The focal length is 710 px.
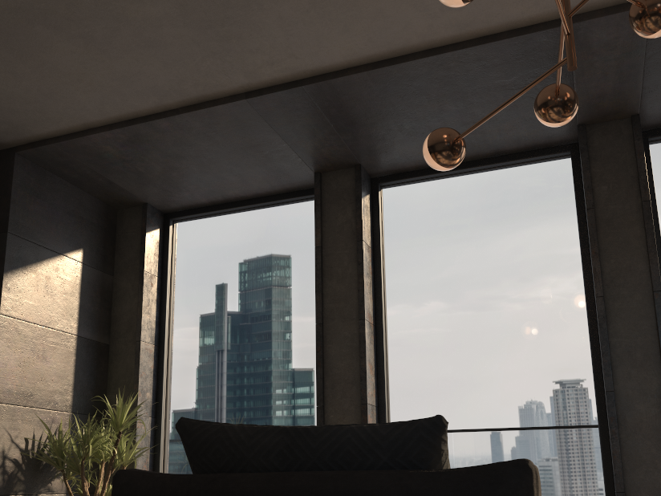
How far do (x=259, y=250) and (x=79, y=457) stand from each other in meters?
2.15

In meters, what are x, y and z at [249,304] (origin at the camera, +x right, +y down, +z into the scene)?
(-0.66, 0.46, 5.76)

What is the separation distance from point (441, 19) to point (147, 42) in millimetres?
1614

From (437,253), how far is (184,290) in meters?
2.18

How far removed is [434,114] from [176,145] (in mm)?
1806

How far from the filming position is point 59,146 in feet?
16.6

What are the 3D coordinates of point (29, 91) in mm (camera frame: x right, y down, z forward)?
(-1885, -972, 4476)

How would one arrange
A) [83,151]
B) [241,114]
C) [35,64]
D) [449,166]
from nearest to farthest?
[449,166], [35,64], [241,114], [83,151]

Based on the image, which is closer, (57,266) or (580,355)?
(580,355)

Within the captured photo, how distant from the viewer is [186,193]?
19.3 ft

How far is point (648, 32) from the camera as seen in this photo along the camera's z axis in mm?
2981

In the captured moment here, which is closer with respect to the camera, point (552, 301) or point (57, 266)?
point (552, 301)

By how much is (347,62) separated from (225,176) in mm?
1697

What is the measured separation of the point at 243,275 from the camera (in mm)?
5861

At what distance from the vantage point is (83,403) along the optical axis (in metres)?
5.40

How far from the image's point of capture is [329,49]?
4.14 m

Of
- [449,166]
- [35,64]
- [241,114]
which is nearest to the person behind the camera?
[449,166]

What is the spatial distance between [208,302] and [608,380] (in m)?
3.15

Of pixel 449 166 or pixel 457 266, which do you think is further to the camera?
pixel 457 266

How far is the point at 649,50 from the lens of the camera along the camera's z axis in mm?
4156

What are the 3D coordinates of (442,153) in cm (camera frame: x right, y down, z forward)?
(49, -41, 316)

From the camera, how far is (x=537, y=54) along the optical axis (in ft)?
13.7

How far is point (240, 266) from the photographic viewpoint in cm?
589
